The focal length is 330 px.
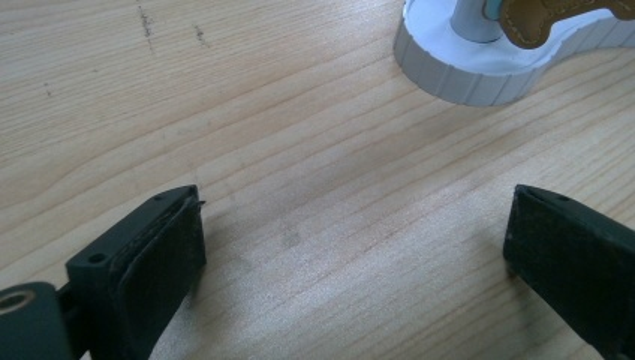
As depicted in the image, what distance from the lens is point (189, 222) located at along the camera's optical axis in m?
0.078

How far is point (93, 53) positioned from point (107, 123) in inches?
1.57

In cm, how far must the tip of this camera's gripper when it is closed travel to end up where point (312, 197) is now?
1.5

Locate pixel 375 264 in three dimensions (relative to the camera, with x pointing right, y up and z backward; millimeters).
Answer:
(17, -24, -94)

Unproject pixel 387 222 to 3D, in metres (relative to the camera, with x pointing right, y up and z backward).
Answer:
(0.021, -0.013, -0.100)

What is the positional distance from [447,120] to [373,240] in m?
0.053

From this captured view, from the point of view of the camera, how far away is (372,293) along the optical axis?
0.298 ft

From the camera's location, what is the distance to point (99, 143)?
114 mm

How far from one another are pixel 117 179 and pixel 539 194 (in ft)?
0.404

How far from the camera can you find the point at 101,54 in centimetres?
13.4

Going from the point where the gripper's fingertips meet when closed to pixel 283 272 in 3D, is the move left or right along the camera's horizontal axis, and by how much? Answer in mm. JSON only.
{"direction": "left", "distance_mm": 19}

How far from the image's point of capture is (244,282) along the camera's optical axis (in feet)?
0.304

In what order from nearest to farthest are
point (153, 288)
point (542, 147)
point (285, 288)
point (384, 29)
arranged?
point (153, 288)
point (285, 288)
point (542, 147)
point (384, 29)

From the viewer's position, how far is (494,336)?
85mm

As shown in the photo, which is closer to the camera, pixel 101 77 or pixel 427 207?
pixel 427 207

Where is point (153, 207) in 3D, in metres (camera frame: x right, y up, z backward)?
(-0.036, -0.006, -0.071)

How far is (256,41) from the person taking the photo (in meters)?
0.137

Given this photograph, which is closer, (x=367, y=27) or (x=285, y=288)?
(x=285, y=288)

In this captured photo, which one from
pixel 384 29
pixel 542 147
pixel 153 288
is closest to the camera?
pixel 153 288

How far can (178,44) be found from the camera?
0.136m

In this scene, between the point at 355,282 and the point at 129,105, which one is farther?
the point at 129,105

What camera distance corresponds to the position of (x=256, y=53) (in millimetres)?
133

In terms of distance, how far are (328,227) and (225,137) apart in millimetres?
49

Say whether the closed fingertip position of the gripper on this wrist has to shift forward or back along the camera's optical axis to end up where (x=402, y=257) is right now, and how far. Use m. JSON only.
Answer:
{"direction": "back", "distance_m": 0.018}

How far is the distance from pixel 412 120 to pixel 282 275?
7.0 cm

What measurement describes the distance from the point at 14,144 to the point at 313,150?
0.346 feet

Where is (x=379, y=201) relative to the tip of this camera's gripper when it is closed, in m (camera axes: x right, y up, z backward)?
(0.010, 0.001, 0.010)
